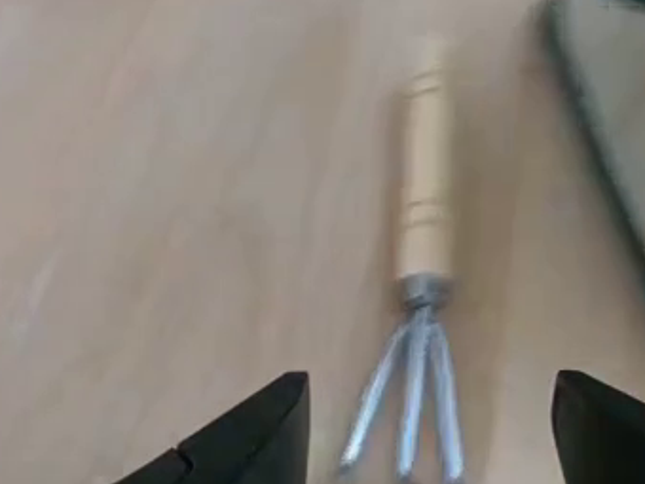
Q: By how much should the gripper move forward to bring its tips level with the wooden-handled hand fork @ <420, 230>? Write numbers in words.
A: Ninety-four millimetres
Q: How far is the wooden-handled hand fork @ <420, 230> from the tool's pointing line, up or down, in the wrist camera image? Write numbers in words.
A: Five millimetres up
